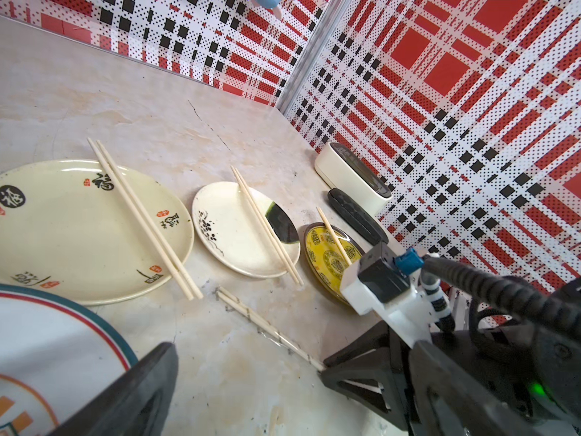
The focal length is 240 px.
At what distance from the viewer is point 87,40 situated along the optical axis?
457 millimetres

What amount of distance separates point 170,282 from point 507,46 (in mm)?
746

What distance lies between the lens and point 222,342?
0.710ft

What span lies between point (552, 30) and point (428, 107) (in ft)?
0.76

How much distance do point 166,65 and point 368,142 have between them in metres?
0.55

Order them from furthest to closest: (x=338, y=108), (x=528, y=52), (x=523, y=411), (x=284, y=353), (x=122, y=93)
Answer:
1. (x=338, y=108)
2. (x=528, y=52)
3. (x=122, y=93)
4. (x=284, y=353)
5. (x=523, y=411)

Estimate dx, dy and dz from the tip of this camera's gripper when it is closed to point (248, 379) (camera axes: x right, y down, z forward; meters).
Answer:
(-0.036, 0.078, 0.112)

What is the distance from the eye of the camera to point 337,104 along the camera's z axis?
0.75m

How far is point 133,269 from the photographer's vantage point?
213 mm

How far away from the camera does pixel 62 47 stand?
374mm

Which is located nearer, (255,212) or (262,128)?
(255,212)

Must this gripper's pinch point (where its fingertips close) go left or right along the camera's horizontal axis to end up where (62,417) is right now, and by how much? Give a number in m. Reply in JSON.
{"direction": "left", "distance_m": 0.127}

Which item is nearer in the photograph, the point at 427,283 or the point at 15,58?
the point at 427,283

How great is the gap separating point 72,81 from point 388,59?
2.226ft

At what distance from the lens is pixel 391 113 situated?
2.173ft

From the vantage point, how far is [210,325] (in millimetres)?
221

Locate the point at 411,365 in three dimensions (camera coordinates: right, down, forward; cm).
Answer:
(4.6, 5.2, 9.3)

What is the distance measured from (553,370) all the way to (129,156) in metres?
0.41

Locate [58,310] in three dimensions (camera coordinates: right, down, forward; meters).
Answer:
(-0.148, 0.055, 0.158)

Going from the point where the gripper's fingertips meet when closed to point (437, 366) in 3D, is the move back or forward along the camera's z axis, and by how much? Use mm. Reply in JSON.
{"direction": "back", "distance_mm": 20}

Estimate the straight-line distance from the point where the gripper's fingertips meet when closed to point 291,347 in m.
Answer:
0.17

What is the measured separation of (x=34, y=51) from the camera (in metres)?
0.34

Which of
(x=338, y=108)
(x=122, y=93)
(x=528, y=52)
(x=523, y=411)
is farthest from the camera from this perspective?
(x=338, y=108)

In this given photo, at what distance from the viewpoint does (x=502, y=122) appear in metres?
0.53

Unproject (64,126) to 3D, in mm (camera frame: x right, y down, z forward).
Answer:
(-255, -96, 277)

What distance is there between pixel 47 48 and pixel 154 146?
0.701ft

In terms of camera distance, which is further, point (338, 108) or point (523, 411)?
point (338, 108)
